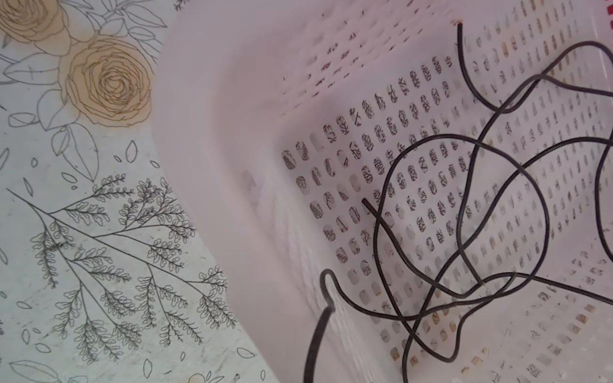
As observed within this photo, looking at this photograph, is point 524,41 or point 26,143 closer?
point 26,143

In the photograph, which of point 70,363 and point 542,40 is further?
point 542,40

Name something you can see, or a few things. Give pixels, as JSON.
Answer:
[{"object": "trailing black cable", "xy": [545, 186]}]

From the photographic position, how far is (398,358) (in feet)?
0.724

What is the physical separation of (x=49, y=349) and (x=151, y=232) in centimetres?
6.9

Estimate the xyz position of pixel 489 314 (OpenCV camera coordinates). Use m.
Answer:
(0.140, 0.087, 0.239)

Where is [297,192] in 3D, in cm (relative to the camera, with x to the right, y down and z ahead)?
(-0.4, 0.1, 19.5)

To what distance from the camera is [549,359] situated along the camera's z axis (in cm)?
20.3

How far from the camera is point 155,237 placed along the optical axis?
0.601 feet

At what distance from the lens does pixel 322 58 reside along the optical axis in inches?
5.46

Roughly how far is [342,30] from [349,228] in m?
0.111

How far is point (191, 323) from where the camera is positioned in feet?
0.625

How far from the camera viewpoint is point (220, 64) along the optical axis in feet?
0.288

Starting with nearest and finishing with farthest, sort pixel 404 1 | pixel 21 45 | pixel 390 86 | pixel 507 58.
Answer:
pixel 404 1 < pixel 21 45 < pixel 390 86 < pixel 507 58

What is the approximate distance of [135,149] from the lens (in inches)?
7.04

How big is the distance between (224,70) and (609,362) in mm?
262

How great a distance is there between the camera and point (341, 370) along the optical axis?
0.103 metres

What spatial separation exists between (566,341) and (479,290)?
0.200 feet
